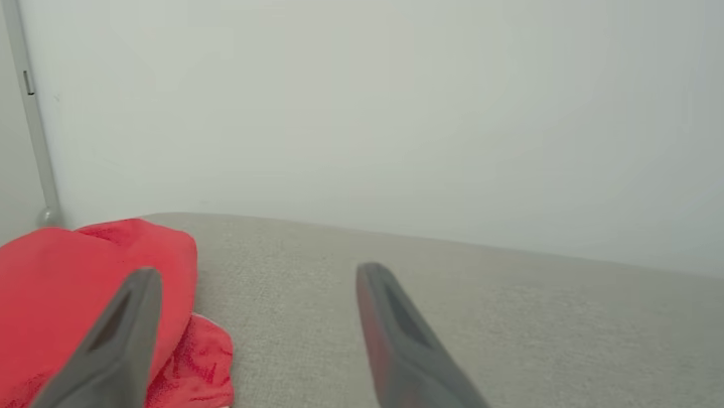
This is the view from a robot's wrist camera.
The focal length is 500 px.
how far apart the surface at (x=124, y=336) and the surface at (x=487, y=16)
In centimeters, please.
62.2
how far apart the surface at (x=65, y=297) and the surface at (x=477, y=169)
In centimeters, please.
53.4
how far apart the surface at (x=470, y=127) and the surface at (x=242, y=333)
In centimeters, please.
44.2
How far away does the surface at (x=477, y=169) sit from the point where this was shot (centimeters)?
68.3
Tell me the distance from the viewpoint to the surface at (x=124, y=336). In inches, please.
3.0
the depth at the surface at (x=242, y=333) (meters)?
0.330
